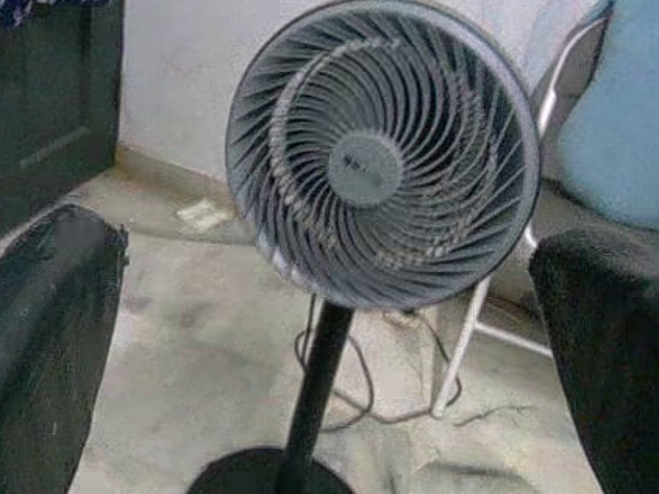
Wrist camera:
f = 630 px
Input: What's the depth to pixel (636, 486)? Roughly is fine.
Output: Approximately 0.08 m.
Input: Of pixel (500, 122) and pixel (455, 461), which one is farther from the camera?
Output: Pixel (455, 461), it's more distant.
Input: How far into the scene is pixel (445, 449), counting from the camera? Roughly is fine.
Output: 1.13 m from the camera.
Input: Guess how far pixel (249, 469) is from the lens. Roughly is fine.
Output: Roughly 0.99 m.
